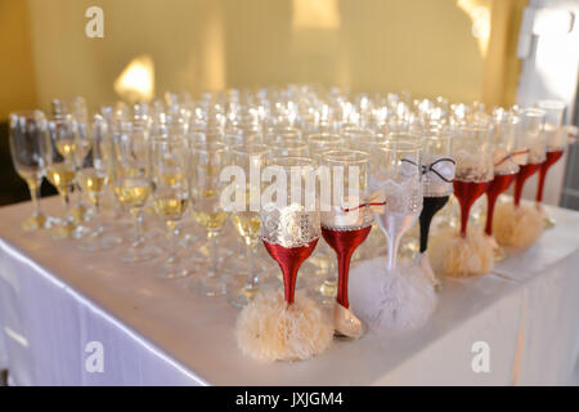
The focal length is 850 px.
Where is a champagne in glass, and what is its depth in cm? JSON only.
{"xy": [248, 219], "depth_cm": 102.5}
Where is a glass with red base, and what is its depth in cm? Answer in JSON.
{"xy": [551, 146], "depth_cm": 136.2}
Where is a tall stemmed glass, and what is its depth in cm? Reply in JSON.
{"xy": [345, 224], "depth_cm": 94.4}
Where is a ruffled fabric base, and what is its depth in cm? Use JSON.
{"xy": [282, 328], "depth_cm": 93.1}
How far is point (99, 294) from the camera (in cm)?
108.8
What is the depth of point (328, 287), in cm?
109.5
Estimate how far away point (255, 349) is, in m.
0.932
